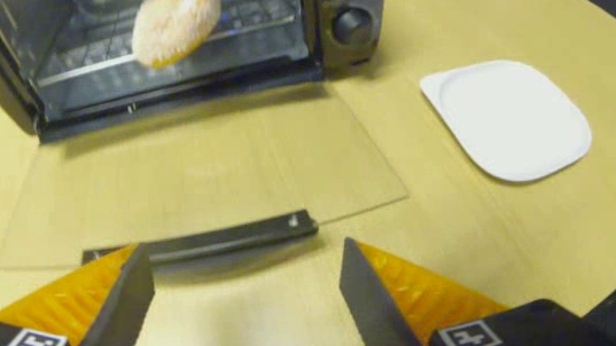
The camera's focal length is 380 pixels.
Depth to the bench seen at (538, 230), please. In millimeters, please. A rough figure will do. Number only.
244
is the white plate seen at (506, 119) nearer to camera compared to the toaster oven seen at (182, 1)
No.
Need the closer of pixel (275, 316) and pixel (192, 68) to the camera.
pixel (275, 316)
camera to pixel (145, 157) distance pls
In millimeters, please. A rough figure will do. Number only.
293
